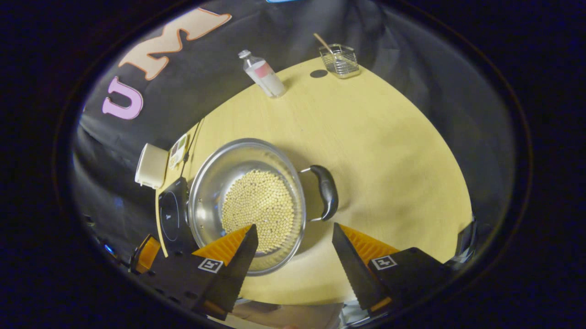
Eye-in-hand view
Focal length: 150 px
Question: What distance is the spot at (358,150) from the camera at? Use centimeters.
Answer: about 24.5 cm

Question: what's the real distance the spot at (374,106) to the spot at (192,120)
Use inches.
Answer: about 27.5 in

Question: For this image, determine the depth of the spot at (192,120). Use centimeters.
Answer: about 52.3 cm

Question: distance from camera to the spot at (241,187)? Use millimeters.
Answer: about 305 mm

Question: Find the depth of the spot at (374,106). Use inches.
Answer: about 10.3 in

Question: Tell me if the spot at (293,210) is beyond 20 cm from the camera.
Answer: yes

